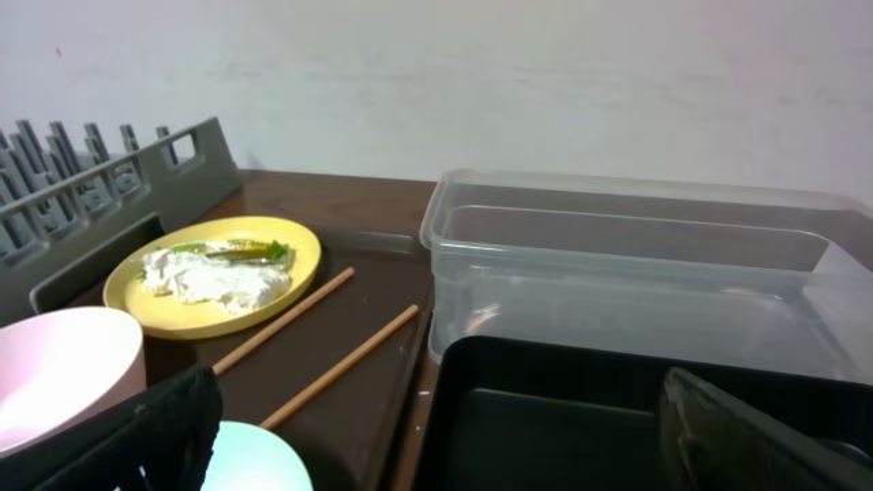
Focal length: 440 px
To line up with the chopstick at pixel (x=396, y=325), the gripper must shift left.
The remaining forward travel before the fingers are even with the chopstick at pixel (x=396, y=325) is 9.0 inches.
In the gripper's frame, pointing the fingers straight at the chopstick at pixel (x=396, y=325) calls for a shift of 1.2 inches to the left and 5.5 inches down.
